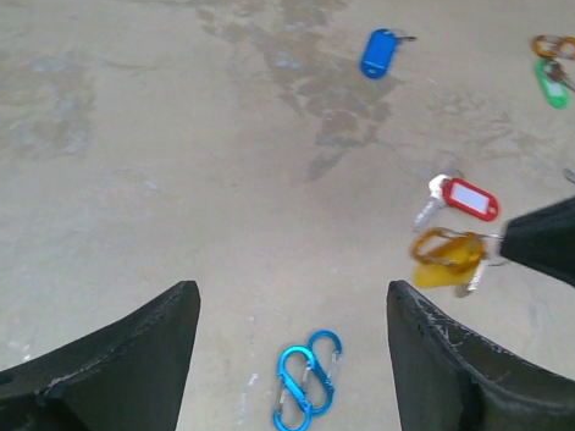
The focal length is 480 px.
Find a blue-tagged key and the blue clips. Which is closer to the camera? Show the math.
Blue-tagged key: pixel (380, 50), depth ≈ 38.0 cm
Blue clips: pixel (305, 380), depth ≈ 29.5 cm
Comparison: 29.5 < 38.0
Closer: blue clips
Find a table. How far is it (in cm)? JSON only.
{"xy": [105, 98], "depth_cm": 32.3}
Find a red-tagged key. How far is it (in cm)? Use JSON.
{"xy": [462, 198], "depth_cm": 35.8}
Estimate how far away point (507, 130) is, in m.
0.392
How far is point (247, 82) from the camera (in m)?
0.351
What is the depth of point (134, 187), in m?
0.309
